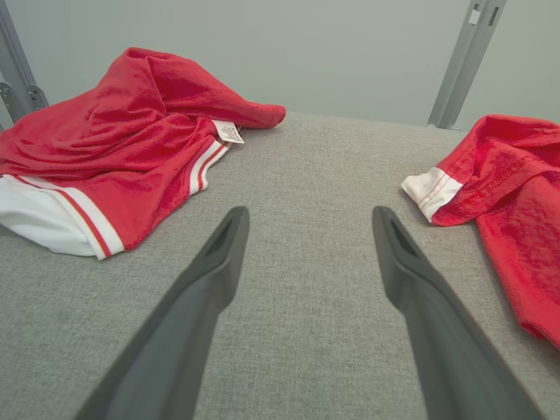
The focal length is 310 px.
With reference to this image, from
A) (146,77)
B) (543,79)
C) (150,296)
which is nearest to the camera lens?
(150,296)

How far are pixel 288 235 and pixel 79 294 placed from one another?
139 mm

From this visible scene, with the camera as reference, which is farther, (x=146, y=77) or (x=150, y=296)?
(x=146, y=77)

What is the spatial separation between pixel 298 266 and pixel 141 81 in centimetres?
20.1

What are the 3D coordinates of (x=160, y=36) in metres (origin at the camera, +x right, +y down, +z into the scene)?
(-0.258, -0.375, 0.665)

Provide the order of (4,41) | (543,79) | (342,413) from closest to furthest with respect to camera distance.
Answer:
(342,413) → (543,79) → (4,41)

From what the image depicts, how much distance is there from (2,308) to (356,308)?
21.4 centimetres

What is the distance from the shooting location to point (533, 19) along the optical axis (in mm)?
563

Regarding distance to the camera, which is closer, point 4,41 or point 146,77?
point 146,77

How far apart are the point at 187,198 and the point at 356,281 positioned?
0.495 ft

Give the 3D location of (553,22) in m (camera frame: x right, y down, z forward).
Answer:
(0.561, -0.385, 0.560)

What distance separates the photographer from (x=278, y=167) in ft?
0.984

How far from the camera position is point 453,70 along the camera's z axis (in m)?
0.642

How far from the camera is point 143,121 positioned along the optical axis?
0.266m

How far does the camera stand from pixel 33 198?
0.231 m

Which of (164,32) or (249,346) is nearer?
(249,346)

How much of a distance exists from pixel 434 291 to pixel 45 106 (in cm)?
98.8

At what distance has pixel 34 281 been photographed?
204mm

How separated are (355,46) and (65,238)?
0.639m

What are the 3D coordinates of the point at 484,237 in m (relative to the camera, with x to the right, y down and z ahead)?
(0.156, 0.021, 0.225)

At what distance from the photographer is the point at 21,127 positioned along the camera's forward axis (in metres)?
0.348

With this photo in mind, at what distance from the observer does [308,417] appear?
0.154 meters

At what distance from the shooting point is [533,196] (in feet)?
0.668
